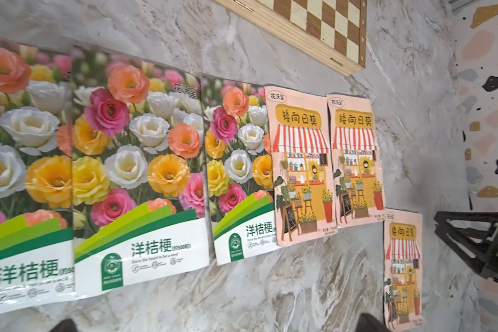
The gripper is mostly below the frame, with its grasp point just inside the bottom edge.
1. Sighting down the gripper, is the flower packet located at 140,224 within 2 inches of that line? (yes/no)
No
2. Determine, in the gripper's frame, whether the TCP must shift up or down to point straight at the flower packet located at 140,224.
In the gripper's frame, pointing straight at the flower packet located at 140,224 requires the gripper to move down.
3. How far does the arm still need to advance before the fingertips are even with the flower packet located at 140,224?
Moving straight along its axis, the tool tip reaches the level of the flower packet located at 140,224 after 4.9 inches.
